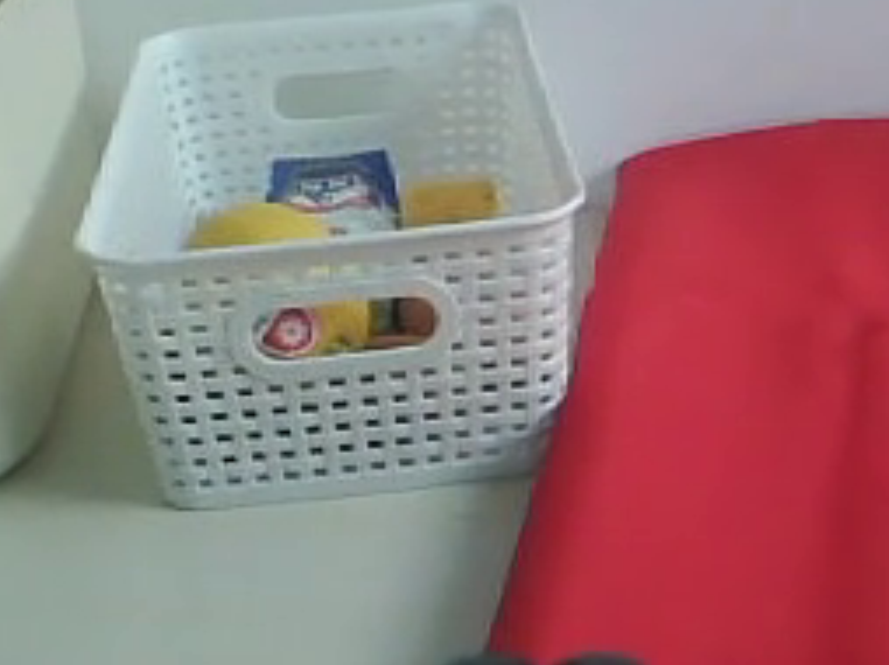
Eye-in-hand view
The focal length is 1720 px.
(1) the white lattice basket at column 442, row 89 how wide
Give it in cm.
Solution: 13.2 cm.
(2) Estimate the camera's range to the white lattice basket at column 442, row 89. Give it in cm.
Solution: 67.1 cm.
